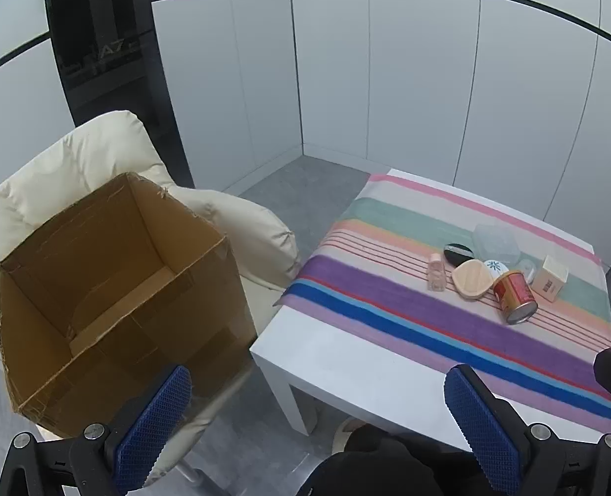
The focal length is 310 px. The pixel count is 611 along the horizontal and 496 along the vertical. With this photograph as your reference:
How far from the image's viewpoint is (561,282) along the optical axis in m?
0.35

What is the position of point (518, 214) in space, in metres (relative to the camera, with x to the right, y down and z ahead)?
(0.472, -0.089, 0.555)

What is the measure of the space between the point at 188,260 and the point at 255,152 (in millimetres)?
1168

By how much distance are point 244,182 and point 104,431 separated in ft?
4.97

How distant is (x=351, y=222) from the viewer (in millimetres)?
556

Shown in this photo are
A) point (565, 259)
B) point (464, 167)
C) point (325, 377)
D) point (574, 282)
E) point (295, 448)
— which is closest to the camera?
point (325, 377)

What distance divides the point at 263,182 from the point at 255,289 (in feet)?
3.82

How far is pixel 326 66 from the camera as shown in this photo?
4.385 feet

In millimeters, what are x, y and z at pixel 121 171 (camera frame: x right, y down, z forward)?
(-397, -175, 559)

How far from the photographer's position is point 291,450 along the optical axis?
64.6 centimetres

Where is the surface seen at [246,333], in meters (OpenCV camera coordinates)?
(-0.076, 0.107, 0.371)

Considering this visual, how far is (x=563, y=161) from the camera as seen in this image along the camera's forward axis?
855 mm

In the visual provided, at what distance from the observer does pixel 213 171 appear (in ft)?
4.32

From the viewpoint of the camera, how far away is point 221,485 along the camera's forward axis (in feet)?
1.89

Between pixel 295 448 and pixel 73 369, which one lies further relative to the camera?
pixel 295 448

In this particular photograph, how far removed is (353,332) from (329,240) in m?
0.19

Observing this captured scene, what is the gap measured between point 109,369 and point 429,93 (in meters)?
1.38

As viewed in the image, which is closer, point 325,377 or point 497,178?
point 325,377

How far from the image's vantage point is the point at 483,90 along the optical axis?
942 millimetres

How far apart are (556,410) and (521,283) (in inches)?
7.53

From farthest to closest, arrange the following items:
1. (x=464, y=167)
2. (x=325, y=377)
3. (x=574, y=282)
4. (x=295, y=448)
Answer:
1. (x=464, y=167)
2. (x=295, y=448)
3. (x=574, y=282)
4. (x=325, y=377)

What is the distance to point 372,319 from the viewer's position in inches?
15.66

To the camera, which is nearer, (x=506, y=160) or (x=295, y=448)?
(x=295, y=448)
